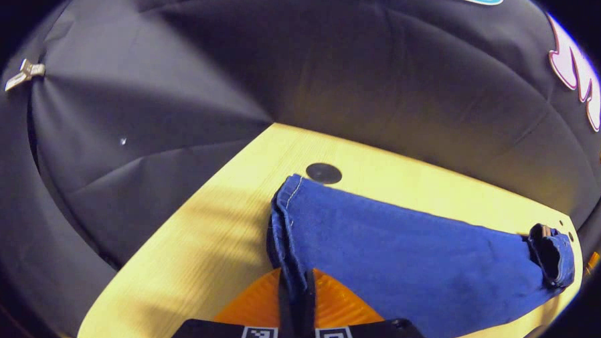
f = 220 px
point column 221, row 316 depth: 7 cm.
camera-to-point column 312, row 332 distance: 6 cm.
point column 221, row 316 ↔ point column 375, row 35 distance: 33 cm.
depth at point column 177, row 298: 13 cm.
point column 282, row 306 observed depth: 8 cm.
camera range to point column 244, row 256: 18 cm.
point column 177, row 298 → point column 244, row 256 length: 8 cm.
